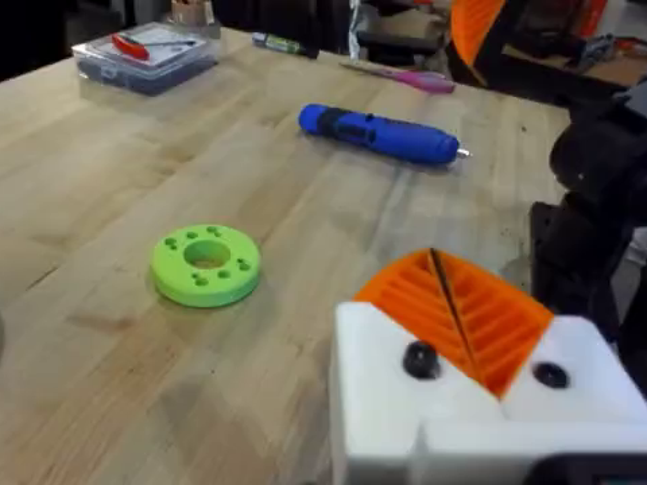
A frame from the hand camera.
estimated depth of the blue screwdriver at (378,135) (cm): 61
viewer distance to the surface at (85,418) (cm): 29
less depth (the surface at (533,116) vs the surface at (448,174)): surface at (448,174)
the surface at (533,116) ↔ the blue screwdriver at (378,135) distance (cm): 37
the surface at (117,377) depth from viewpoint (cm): 32
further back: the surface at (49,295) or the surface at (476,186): surface at (476,186)
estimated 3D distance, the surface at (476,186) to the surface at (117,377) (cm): 46
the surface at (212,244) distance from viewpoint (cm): 42
